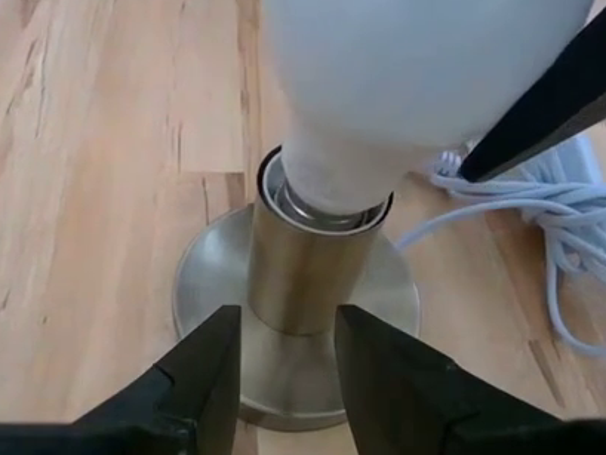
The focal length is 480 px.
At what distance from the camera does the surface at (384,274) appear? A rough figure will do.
Approx. 8 inches.
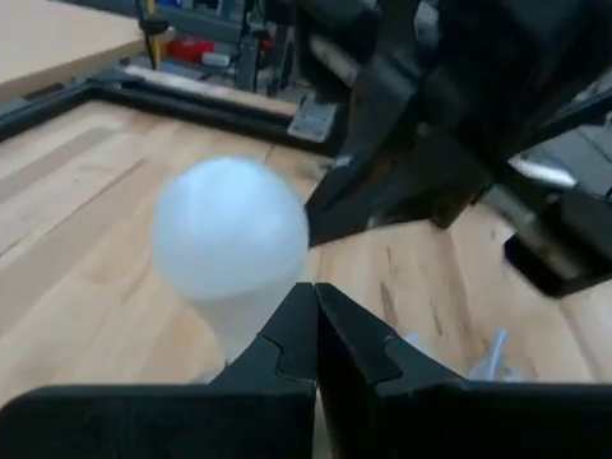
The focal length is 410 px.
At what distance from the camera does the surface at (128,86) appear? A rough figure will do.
Approx. 23 inches.
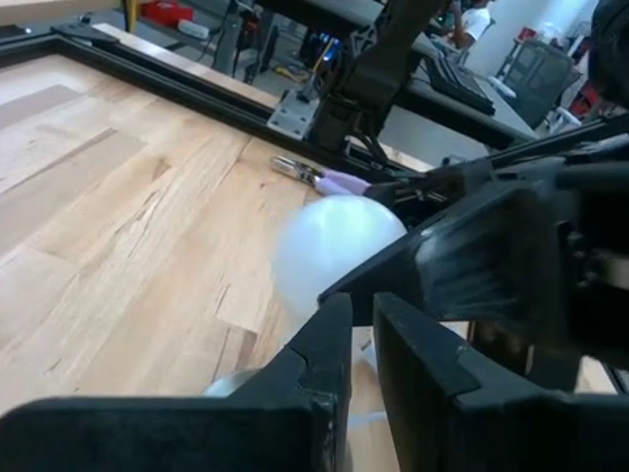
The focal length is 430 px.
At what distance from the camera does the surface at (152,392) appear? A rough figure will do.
Approx. 10 inches.
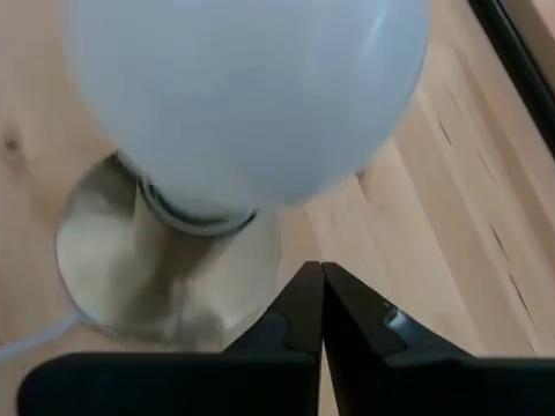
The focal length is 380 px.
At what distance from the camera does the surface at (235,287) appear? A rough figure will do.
Approx. 7 inches.
